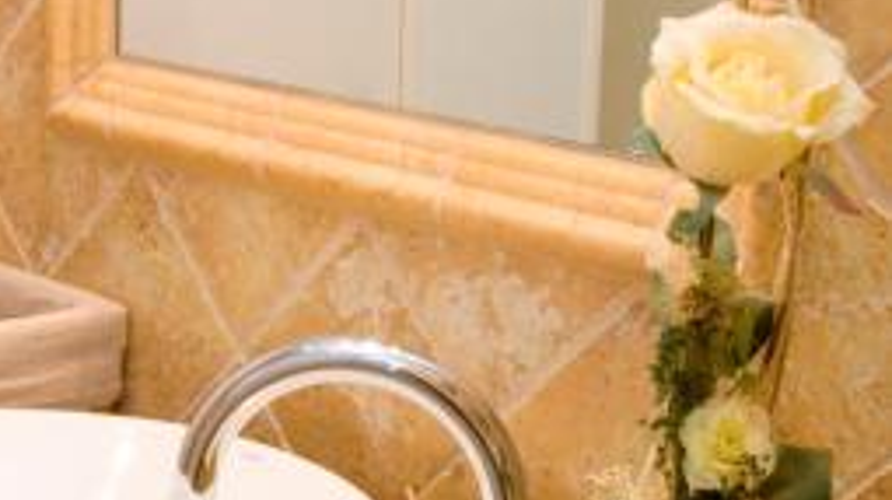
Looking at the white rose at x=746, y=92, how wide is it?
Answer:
0.061 m
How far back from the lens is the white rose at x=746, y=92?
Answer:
1.006 m
